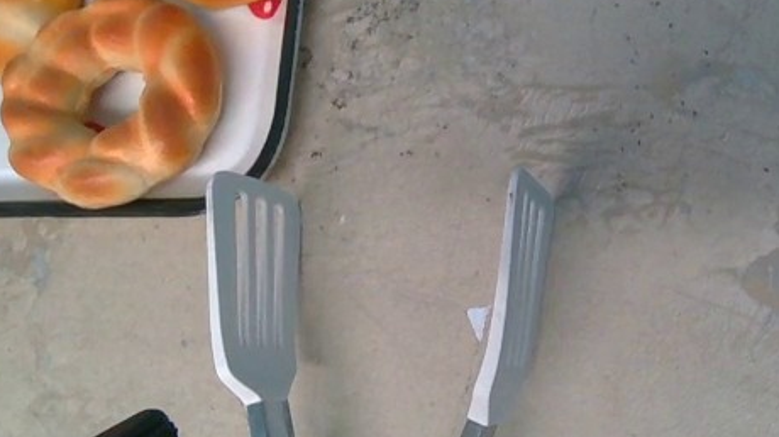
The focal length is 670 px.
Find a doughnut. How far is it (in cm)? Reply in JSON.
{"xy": [127, 29], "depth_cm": 30.3}
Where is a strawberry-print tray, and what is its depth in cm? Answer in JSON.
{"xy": [256, 34], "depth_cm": 31.9}
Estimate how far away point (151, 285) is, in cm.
30.9
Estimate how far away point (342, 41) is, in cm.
31.1
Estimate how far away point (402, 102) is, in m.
0.299
